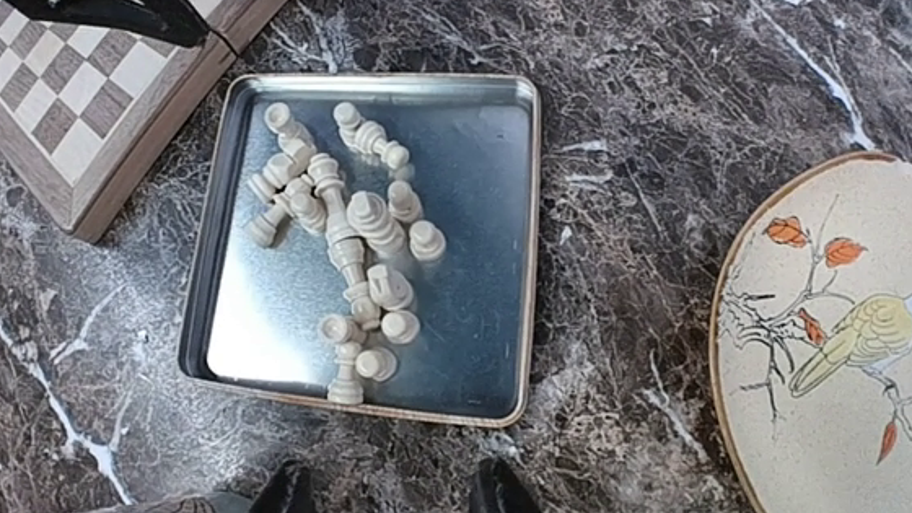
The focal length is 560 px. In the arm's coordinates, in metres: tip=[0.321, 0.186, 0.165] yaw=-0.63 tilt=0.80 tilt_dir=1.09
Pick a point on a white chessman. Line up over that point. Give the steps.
White chessman: pixel (370, 217)
Spot straight below the gripper: (445, 428)
Offset right in the image ~ -0.030 m
Offset up in the image ~ 0.096 m
Image right, in the arm's axes = (cos(yaw), sin(yaw)) = (cos(-0.63), sin(-0.63)) = (0.808, -0.589)
Image up, in the arm's axes = (-sin(yaw), cos(yaw)) = (0.589, 0.808)
Move = offset right * image right + offset up * image up = -0.030 * (0.808, -0.589) + 0.096 * (0.589, 0.808) = (0.032, 0.095) m
Target = tip + move = (0.321, 0.186) + (0.032, 0.095) = (0.353, 0.281) m
Distance to move = sqrt(0.032**2 + 0.095**2) = 0.100 m
Lined up to begin with (within 0.02 m)? 0.100 >= 0.02, so no
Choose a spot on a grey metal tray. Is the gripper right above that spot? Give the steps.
Grey metal tray: pixel (468, 127)
Spot straight below the gripper: (445, 428)
Offset right in the image ~ 0.016 m
Offset up in the image ~ 0.146 m
Image right, in the arm's axes = (cos(yaw), sin(yaw)) = (cos(-0.63), sin(-0.63)) = (0.808, -0.589)
Image up, in the arm's axes = (-sin(yaw), cos(yaw)) = (0.589, 0.808)
Move = offset right * image right + offset up * image up = 0.016 * (0.808, -0.589) + 0.146 * (0.589, 0.808) = (0.099, 0.109) m
Target = tip + move = (0.321, 0.186) + (0.099, 0.109) = (0.420, 0.295) m
Distance to move = sqrt(0.099**2 + 0.109**2) = 0.147 m
Lined up (within 0.02 m)? 0.147 >= 0.02, so no
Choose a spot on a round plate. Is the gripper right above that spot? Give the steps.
Round plate: pixel (819, 302)
Spot straight below the gripper: (445, 428)
Offset right in the image ~ 0.188 m
Offset up in the image ~ 0.043 m
Image right, in the arm's axes = (cos(yaw), sin(yaw)) = (cos(-0.63), sin(-0.63)) = (0.808, -0.589)
Image up, in the arm's axes = (-sin(yaw), cos(yaw)) = (0.589, 0.808)
Move = offset right * image right + offset up * image up = 0.188 * (0.808, -0.589) + 0.043 * (0.589, 0.808) = (0.177, -0.076) m
Target = tip + move = (0.321, 0.186) + (0.177, -0.076) = (0.498, 0.110) m
Distance to move = sqrt(0.177**2 + (-0.076)**2) = 0.193 m
Lined up (within 0.02 m)? 0.193 >= 0.02, so no
